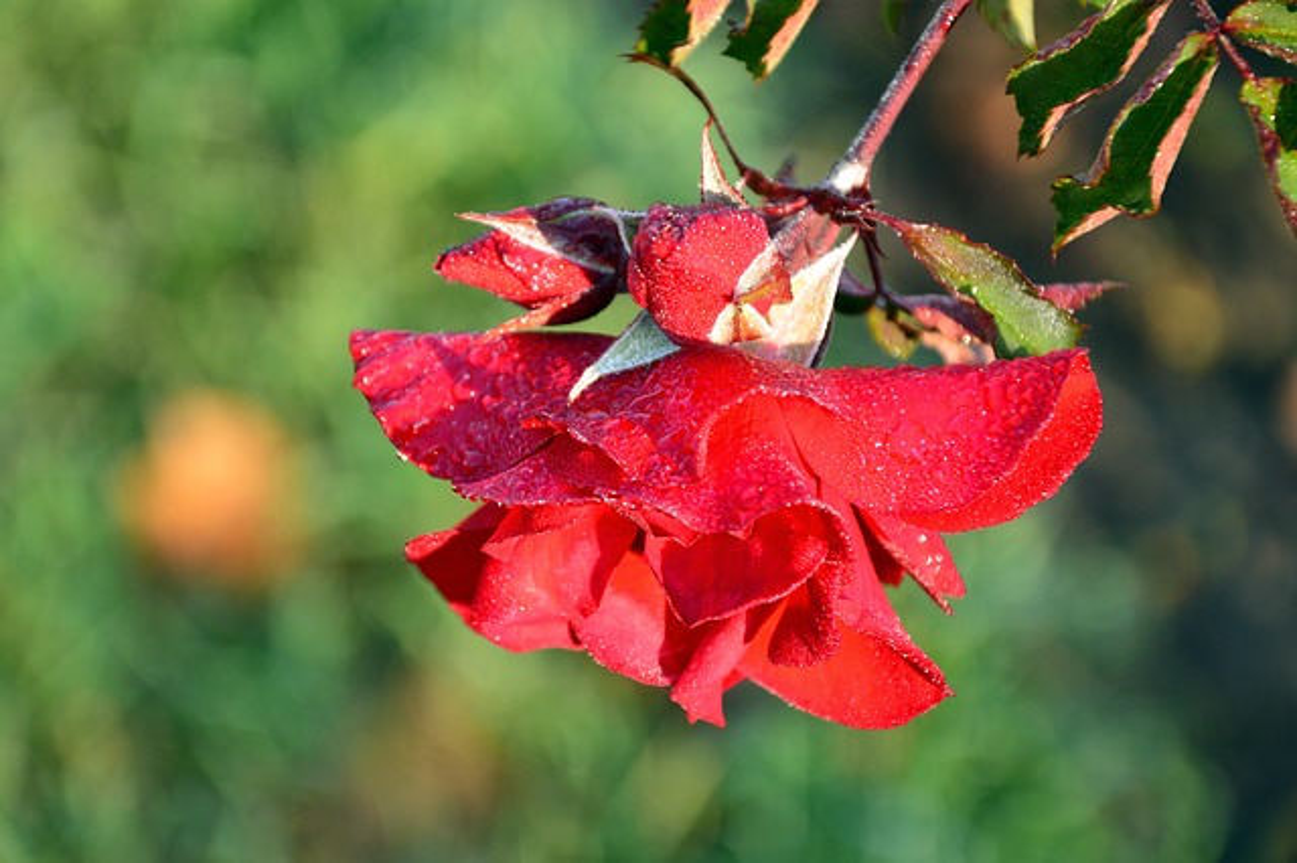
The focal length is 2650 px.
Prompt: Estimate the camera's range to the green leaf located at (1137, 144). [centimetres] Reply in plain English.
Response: The camera is 29.7 centimeters from the green leaf located at (1137, 144).

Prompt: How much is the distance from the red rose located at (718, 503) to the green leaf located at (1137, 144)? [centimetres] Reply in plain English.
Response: Looks like 6.7 centimeters.

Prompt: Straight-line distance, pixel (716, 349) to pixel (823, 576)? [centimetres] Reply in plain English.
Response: Straight line: 2.7 centimeters.

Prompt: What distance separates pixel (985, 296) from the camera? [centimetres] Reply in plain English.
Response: Roughly 28.9 centimeters from the viewpoint.

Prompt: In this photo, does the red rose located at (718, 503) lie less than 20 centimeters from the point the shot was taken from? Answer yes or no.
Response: no

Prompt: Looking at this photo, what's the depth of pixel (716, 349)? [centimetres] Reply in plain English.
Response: Approximately 28.4 centimeters.

